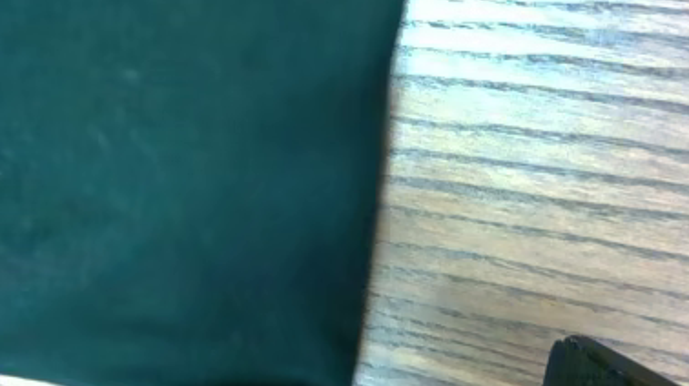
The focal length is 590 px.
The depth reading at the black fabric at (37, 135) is 19.2cm.
